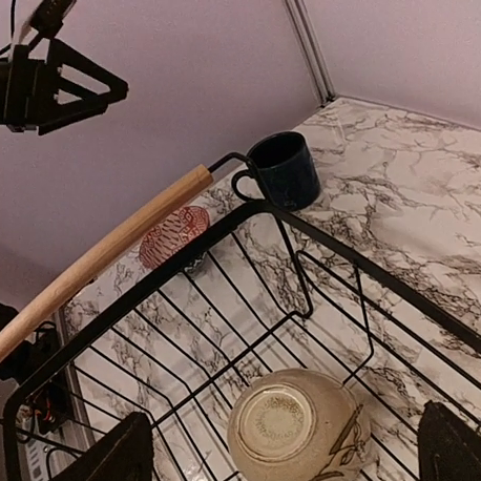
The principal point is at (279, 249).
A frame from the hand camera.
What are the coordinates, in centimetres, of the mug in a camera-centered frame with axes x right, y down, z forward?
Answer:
(0.3, -10.5, 46.0)
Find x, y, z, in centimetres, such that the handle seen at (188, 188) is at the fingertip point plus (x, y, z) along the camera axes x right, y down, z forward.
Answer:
(-7.1, -9.9, 17.8)
